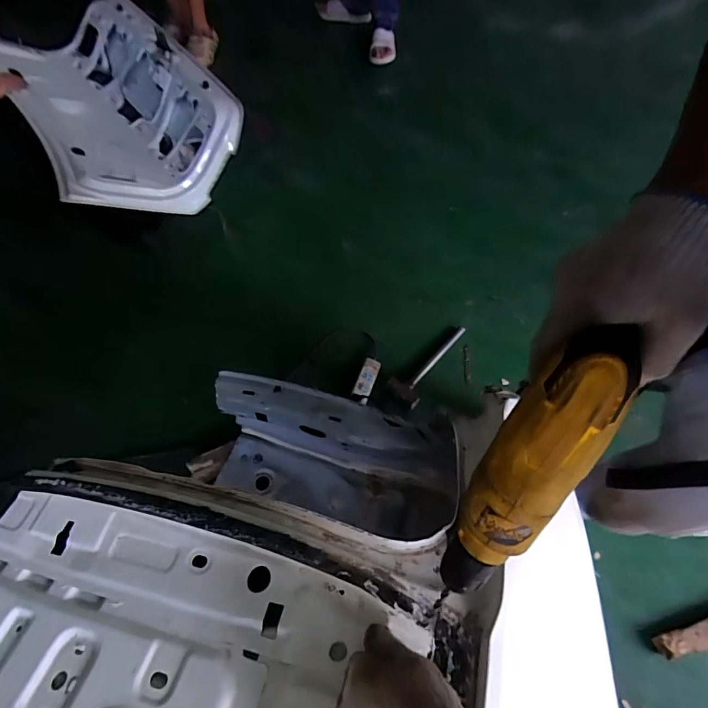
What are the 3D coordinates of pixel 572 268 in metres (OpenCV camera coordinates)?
(0.145, -0.056, 0.285)

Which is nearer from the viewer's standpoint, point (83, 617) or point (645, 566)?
point (83, 617)

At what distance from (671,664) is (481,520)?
112.8cm

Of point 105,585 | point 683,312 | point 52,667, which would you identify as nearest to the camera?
point 683,312

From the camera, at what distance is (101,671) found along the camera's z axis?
0.39 metres

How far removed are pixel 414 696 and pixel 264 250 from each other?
5.265 feet

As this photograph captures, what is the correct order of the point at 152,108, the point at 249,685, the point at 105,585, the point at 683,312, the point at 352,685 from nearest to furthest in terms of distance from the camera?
1. the point at 683,312
2. the point at 352,685
3. the point at 249,685
4. the point at 105,585
5. the point at 152,108

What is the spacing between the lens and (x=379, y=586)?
15.64 inches

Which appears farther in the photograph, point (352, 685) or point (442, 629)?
point (442, 629)

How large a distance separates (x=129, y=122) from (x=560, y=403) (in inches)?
97.90

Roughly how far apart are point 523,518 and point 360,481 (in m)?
0.82

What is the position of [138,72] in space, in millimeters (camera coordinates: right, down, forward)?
(-1057, -1381, 2246)

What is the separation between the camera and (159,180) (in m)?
1.70

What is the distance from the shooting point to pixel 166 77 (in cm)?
204.7

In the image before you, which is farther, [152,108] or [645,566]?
[152,108]

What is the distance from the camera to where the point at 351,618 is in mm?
380

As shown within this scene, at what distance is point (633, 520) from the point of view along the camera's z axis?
25.43 inches

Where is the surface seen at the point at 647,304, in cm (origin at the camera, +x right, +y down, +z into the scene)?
(17.7, -2.9, 25.6)

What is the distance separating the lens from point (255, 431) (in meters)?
1.23

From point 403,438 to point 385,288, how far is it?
87.3cm

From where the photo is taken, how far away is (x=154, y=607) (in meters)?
0.43

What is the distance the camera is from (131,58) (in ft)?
7.44

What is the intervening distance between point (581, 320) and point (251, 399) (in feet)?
2.60
